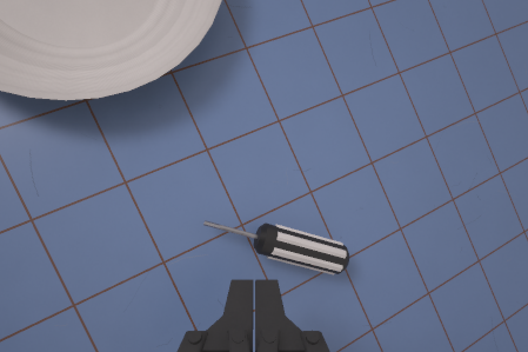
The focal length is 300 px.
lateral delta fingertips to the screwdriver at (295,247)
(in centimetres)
2.5 to the right
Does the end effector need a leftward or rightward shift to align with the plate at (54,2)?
left
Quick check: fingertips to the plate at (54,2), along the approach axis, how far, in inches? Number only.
5.2
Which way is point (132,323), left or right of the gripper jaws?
left
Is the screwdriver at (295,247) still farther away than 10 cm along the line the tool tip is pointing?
No.
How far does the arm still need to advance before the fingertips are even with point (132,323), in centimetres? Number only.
2.2
